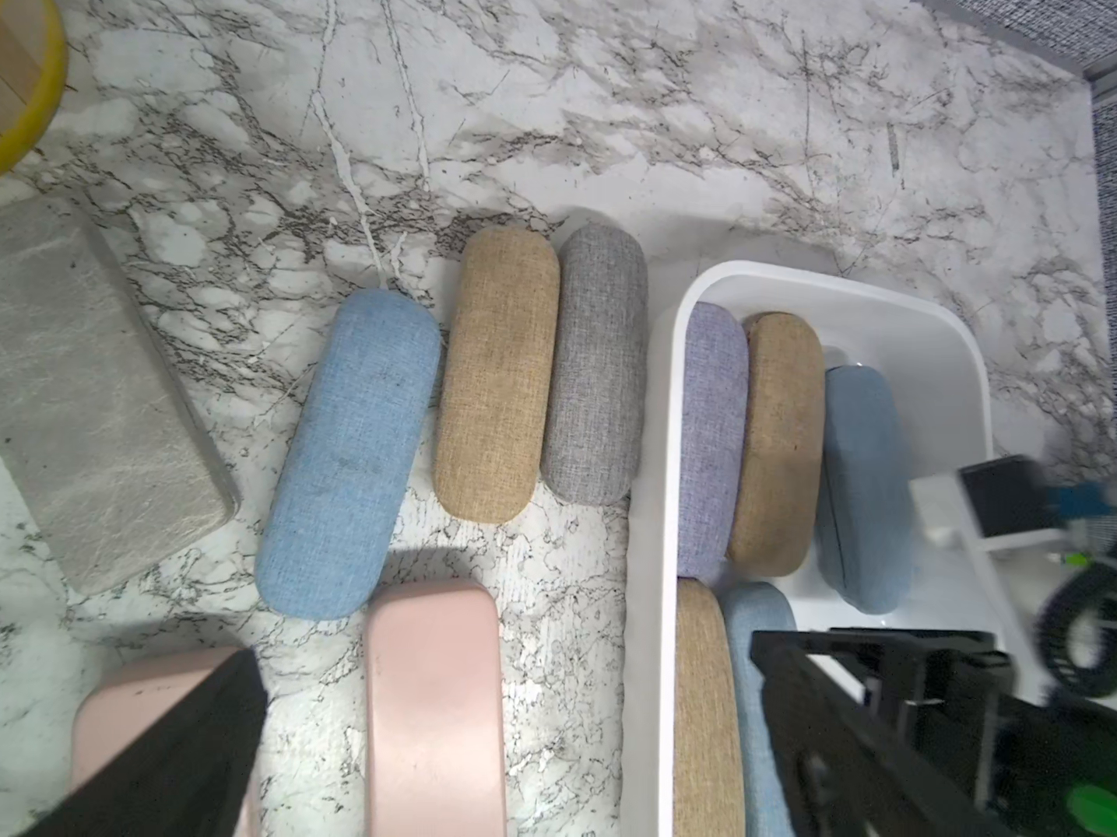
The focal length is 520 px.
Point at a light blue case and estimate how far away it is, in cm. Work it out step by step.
Location: (344, 478)
Edges: (292, 439), (409, 473)
Size in pixels = √((409 - 292)² + (473 - 439)²) = 122 px
True size ≈ 5.8 cm
Depth = focal length · true size / size in pixels = 520 · 5.8 / 122 = 24.7 cm
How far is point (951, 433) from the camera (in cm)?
35.2
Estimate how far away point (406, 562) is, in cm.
29.0
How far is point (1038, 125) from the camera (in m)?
0.508
